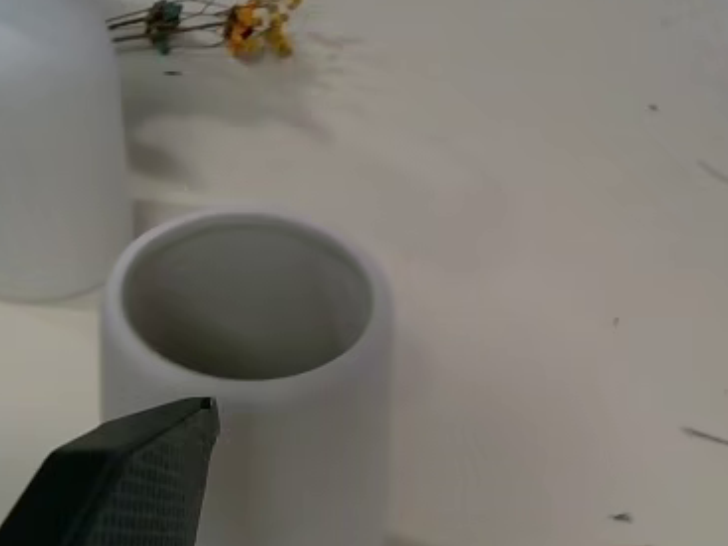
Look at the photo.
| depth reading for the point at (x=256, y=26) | 19 inches. |
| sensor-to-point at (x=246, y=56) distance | 20 inches. |
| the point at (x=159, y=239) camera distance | 7 inches. |
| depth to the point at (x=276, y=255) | 7 inches. |
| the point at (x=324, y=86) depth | 19 inches. |
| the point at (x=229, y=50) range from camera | 20 inches. |
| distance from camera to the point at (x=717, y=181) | 19 inches. |
